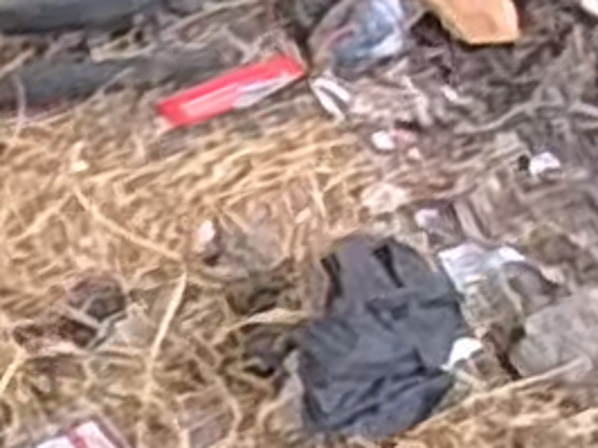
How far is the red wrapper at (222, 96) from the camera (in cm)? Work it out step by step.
Edge pixels: (158, 117), (305, 65)
Real span ~ 12.2 cm
Span in the image = sqrt((305 - 158)**2 + (117 - 65)**2) = 156 px
Focal length ~ 1510 px
Depth = focal length * real span / span in the image = 1510 * 12.2 / 156 = 118.1 cm
